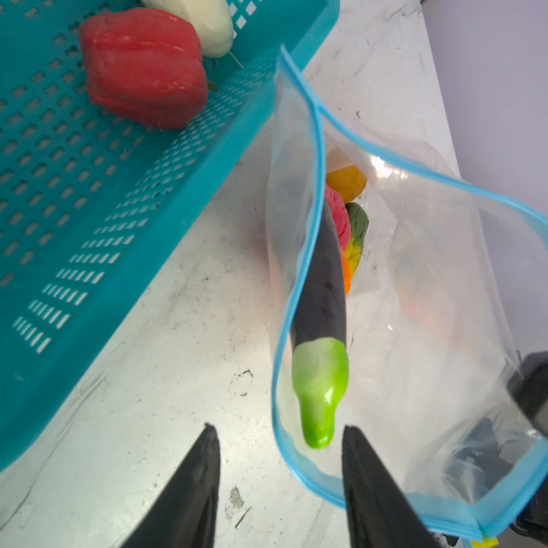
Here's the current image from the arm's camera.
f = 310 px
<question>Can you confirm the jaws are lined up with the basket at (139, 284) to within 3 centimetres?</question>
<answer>no</answer>
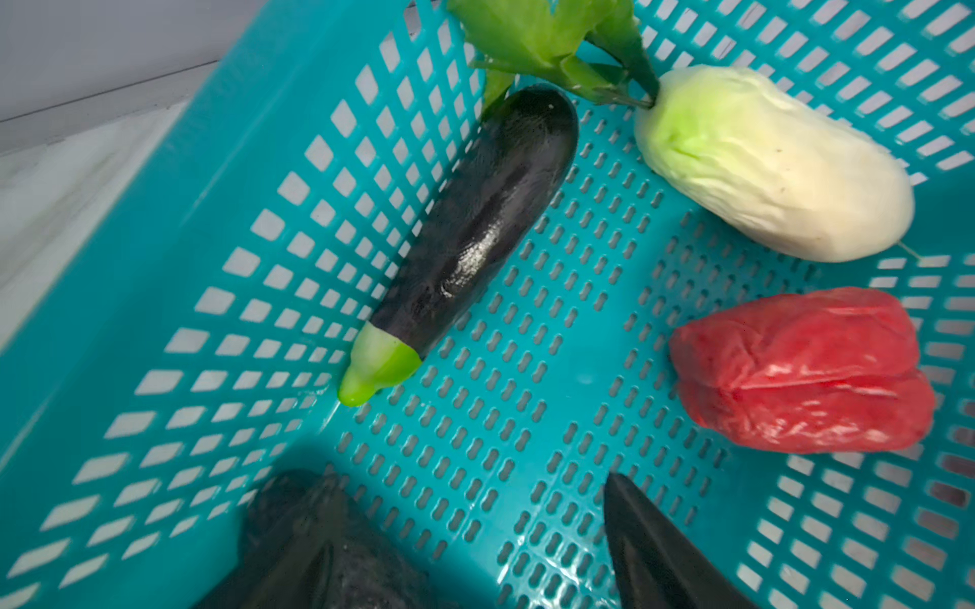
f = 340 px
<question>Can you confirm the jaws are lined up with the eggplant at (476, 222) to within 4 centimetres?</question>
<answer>no</answer>
